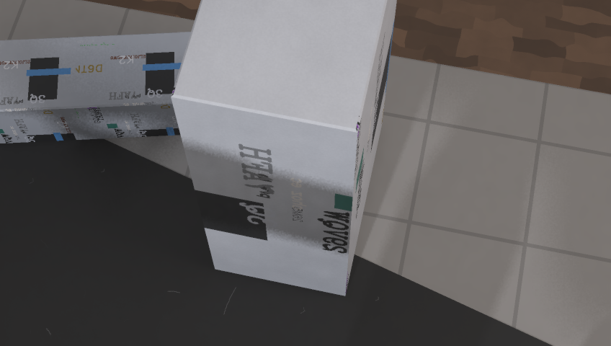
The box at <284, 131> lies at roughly 0.36 metres from the camera.
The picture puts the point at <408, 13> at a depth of 1.64 metres.
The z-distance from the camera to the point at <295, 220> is 0.43 metres.
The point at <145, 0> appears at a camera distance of 1.65 metres.
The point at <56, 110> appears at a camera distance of 0.51 metres.
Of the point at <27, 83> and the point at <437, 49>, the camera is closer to the point at <27, 83>.
